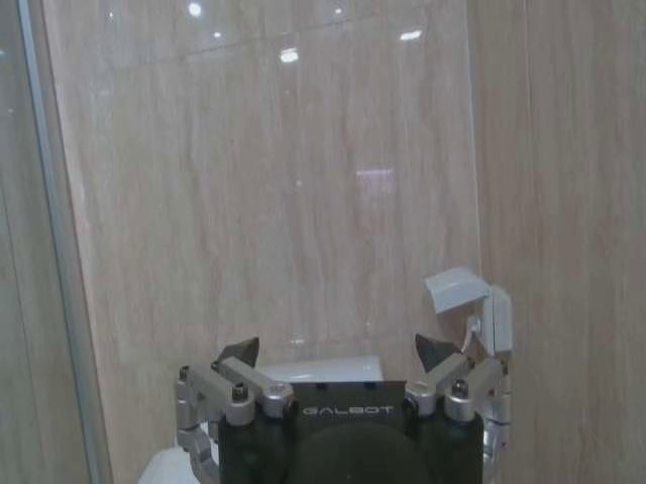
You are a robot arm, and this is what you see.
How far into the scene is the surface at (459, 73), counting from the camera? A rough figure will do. 76 centimetres
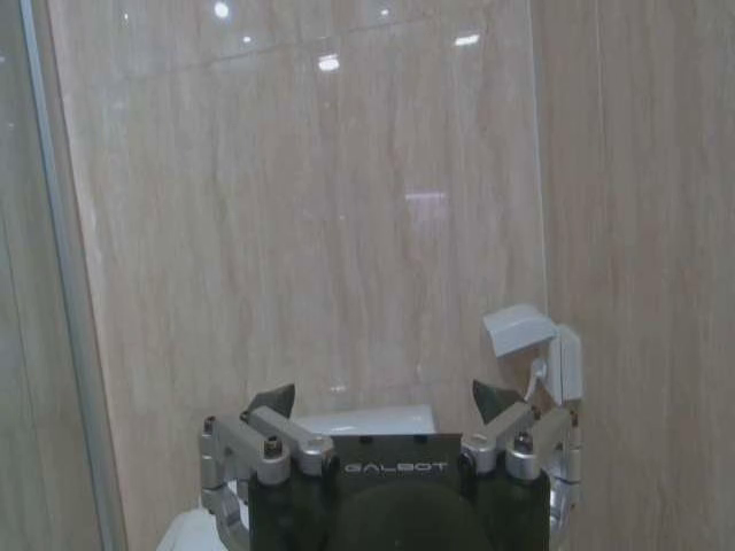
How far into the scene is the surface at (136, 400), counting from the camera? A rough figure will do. 88 centimetres
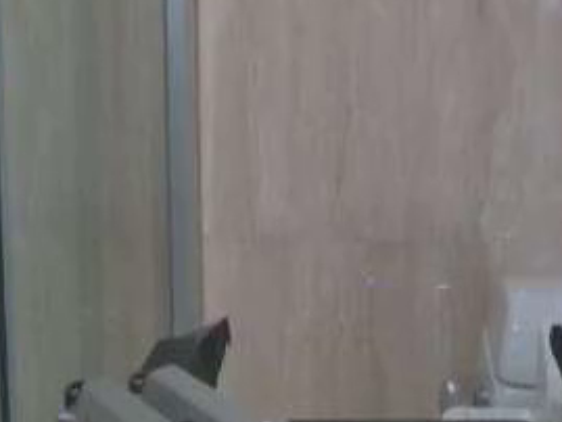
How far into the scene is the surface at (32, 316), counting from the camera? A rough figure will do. 60 centimetres
